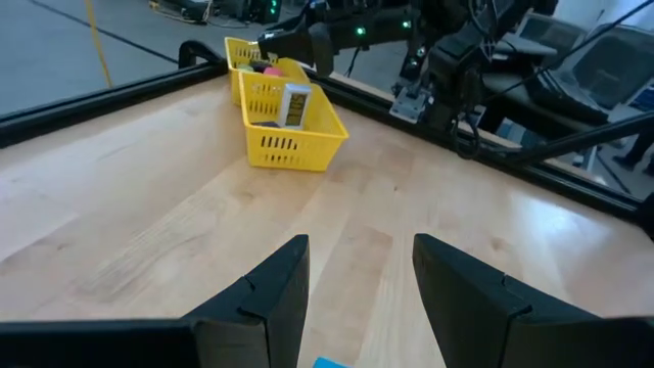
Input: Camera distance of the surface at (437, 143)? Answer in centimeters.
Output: Estimated at 55.9 cm.
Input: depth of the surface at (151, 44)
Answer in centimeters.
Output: Roughly 298.3 cm from the viewpoint.
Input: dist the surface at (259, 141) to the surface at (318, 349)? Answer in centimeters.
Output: They're about 20.7 cm apart.
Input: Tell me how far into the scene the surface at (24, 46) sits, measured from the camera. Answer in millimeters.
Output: It's roughly 2299 mm from the lens.
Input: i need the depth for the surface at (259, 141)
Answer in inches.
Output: Close to 13.4 in.
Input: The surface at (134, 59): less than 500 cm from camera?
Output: Yep
